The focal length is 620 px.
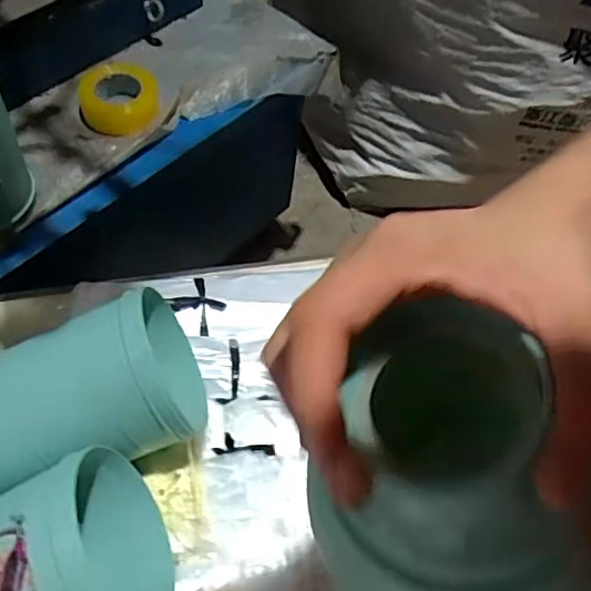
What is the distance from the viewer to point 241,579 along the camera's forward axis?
1.972 feet

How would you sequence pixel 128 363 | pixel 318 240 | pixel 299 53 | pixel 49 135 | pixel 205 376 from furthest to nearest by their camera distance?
pixel 318 240
pixel 299 53
pixel 49 135
pixel 205 376
pixel 128 363

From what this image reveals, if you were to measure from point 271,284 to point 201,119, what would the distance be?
35.7 centimetres

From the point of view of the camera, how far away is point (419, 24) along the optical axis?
1.325 meters

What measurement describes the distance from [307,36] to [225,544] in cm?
96.4

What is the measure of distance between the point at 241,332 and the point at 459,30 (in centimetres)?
85.9

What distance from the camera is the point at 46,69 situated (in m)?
1.014

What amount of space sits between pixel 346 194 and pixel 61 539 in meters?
1.401

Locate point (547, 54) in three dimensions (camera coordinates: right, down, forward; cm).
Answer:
(52.2, -50.3, 129.4)

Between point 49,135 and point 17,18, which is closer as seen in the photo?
point 17,18

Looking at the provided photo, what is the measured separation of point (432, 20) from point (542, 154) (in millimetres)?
405

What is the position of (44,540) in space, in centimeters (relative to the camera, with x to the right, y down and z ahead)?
(-19.4, 18.8, 48.3)

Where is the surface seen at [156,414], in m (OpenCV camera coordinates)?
(-0.134, 0.113, 0.598)

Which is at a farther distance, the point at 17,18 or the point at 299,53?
the point at 299,53

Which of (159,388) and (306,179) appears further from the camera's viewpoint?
(306,179)

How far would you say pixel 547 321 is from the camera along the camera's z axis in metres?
0.207

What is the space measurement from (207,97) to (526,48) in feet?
2.248

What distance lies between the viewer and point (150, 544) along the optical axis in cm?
55.9

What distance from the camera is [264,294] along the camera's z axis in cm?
84.4

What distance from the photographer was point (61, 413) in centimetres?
59.0

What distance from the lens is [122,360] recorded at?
600mm

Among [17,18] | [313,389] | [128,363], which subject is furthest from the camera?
[17,18]

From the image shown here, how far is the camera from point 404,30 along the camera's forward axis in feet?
4.464
